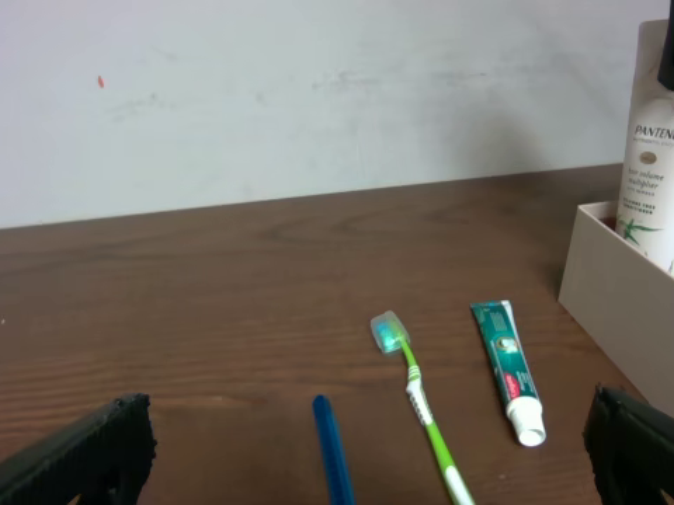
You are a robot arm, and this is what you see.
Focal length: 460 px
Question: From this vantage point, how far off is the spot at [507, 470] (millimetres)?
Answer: 261 mm.

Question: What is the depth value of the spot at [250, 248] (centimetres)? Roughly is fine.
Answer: 52 cm.

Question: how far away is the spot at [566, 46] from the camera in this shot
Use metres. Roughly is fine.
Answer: 0.56 m.

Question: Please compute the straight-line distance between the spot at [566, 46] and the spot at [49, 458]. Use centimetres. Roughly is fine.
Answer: 66 cm.

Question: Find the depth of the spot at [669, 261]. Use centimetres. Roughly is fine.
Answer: 30 cm.

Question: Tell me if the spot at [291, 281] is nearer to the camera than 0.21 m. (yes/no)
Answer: No.

